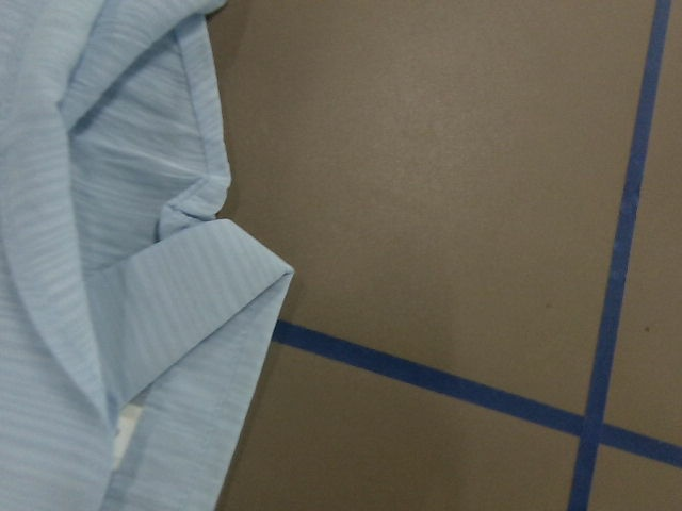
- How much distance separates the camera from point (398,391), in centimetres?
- Approximately 21.9 centimetres
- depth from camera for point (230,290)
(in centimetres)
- Approximately 21.3 centimetres
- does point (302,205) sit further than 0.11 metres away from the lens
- Yep
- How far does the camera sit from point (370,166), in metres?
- Approximately 0.239 metres
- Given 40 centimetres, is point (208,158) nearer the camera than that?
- Yep
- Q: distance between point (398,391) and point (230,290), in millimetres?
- Approximately 86 millimetres
